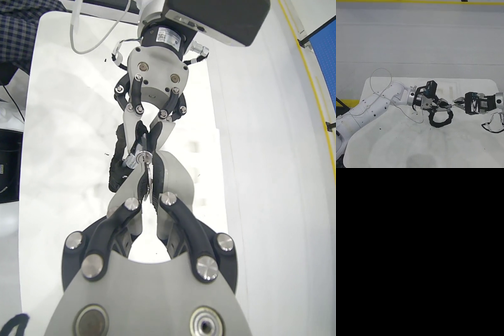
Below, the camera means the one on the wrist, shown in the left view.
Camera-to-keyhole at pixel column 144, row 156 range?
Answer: 16.0 cm
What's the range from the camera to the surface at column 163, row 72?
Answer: 17.4 cm
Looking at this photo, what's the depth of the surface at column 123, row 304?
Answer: 4.6 cm
